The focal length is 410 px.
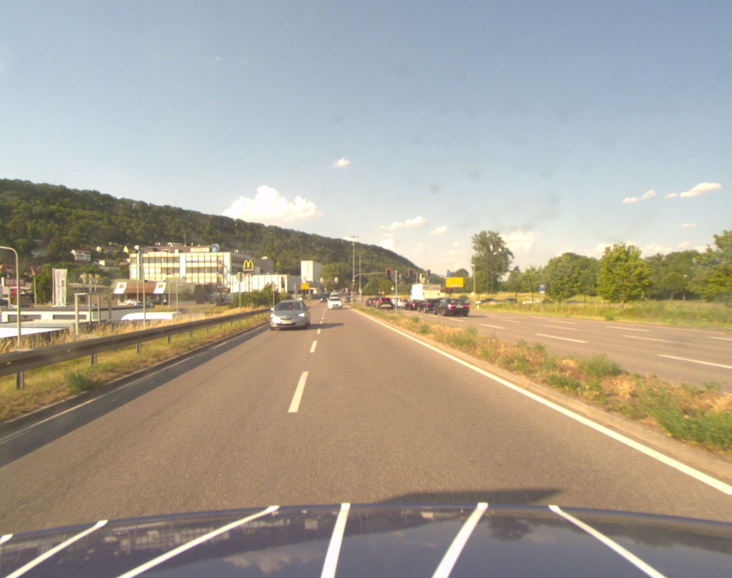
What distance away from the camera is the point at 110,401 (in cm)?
665

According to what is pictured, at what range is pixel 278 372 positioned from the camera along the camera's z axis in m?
8.94

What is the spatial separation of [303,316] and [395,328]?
175 inches

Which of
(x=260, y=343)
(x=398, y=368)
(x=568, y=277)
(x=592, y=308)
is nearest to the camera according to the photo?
(x=398, y=368)

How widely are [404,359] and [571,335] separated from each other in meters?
10.3

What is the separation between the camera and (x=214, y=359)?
36.5ft

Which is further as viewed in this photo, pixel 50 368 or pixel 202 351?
pixel 202 351

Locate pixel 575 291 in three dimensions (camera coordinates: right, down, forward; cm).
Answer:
(3189, 52, 6409)

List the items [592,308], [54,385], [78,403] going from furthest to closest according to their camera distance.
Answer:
[592,308]
[54,385]
[78,403]

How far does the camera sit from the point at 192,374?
8981 mm

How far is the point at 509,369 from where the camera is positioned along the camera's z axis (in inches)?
313

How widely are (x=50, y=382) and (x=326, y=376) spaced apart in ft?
17.2

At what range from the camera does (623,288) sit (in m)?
50.3

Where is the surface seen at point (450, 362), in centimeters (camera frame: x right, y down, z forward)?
(198, 176, 974)

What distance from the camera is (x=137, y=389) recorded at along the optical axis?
24.7ft

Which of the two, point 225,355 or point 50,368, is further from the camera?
point 225,355

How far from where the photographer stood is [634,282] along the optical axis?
4917 centimetres

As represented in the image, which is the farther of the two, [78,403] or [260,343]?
[260,343]

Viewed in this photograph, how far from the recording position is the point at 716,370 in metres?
9.01

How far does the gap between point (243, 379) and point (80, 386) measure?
2874 mm

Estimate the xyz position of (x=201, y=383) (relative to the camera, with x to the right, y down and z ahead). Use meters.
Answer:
(-3.36, 1.92, 7.97)

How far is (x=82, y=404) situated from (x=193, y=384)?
1.97 m

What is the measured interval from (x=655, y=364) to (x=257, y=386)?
9.02 meters
